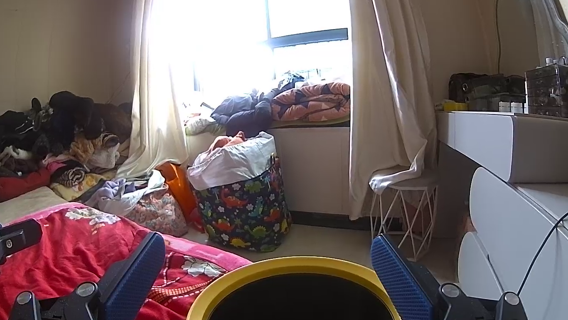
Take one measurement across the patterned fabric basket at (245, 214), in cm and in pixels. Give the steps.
Real span: about 49.5 cm
Edges: (204, 225), (285, 199)
Span in the image = sqrt((285 - 204)^2 + (225 - 199)^2) = 85 px
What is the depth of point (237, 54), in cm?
240.6
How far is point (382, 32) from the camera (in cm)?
100.1
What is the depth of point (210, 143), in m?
1.87
